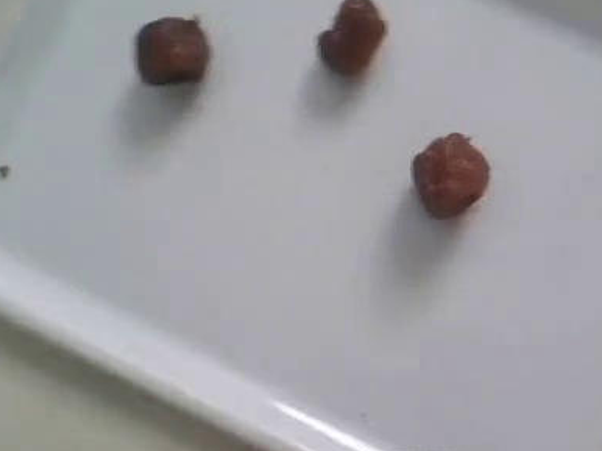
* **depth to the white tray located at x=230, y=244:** 10.8 in
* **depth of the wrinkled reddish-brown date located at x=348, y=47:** 10.2 in
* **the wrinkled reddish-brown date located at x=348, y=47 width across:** 0.6 in
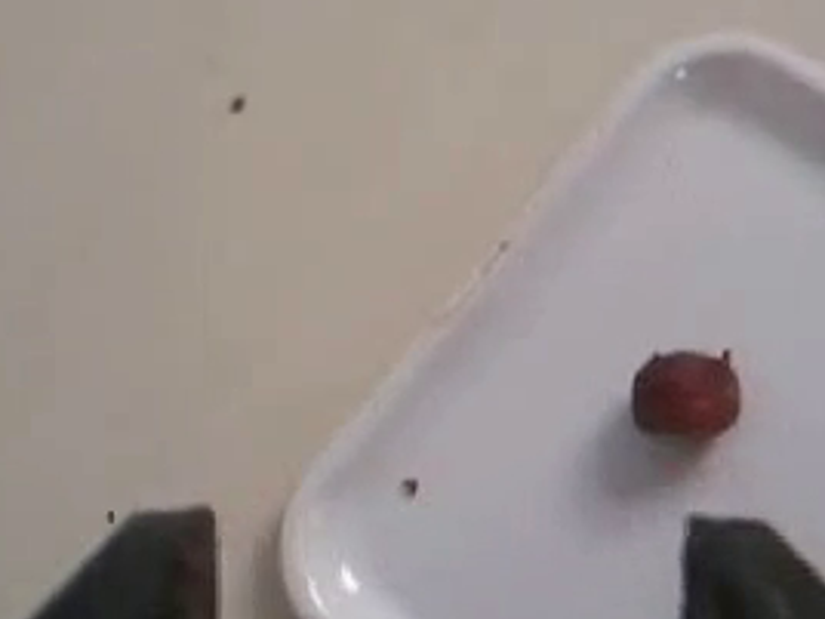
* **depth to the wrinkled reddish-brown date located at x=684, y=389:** 14.0 in
